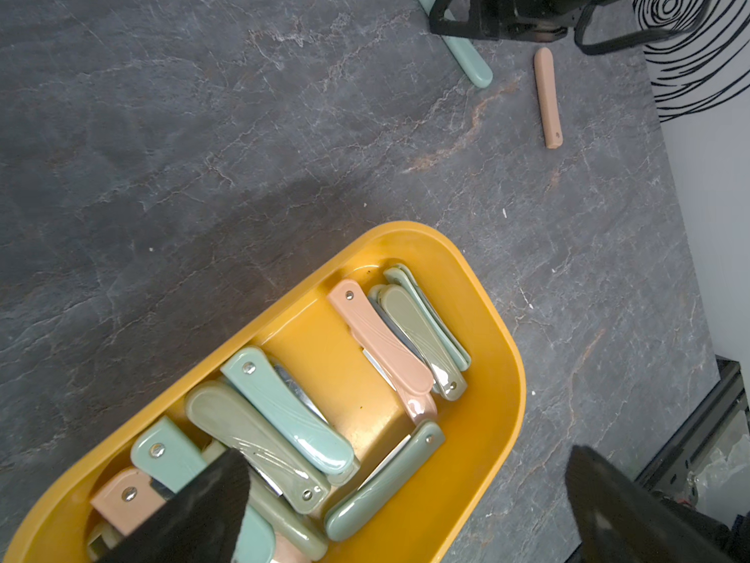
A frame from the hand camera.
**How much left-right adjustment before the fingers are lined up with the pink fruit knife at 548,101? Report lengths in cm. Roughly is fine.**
15 to the right

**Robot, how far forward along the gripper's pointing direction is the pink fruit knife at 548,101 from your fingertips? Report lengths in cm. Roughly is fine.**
33

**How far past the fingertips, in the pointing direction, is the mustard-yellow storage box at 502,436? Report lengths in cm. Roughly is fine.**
9

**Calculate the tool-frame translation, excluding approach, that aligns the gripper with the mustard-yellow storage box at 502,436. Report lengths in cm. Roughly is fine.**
7 to the right, 11 down

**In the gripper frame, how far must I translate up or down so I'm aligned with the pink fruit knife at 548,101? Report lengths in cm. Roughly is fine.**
8 up

